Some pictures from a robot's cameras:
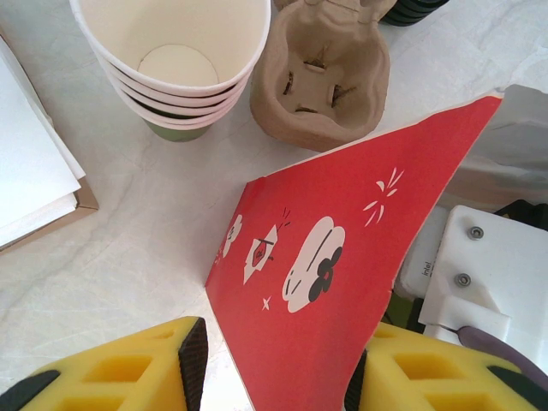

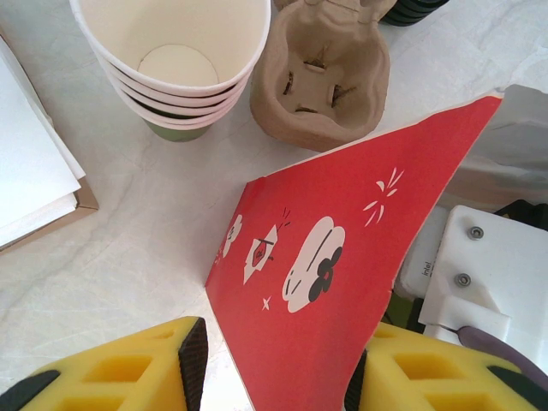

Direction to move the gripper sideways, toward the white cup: left.
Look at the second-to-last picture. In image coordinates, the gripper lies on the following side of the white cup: right.
